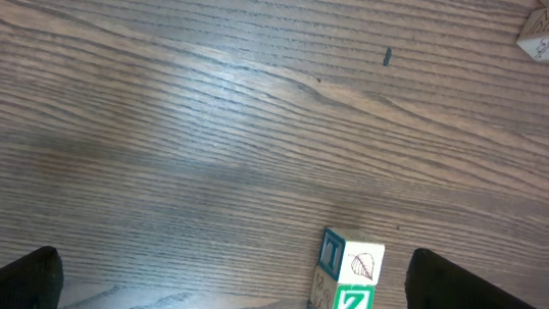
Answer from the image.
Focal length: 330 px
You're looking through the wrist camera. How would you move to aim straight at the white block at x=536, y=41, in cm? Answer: Right 23.6 cm, up 3.6 cm.
